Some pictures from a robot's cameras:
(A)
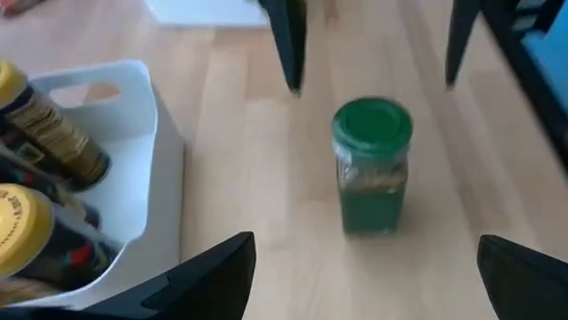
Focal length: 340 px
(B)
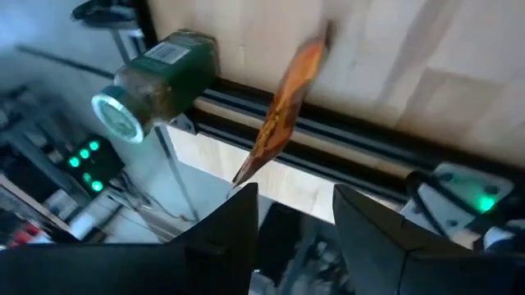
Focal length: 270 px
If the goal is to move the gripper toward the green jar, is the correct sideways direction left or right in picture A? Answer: right
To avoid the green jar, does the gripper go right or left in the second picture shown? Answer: right
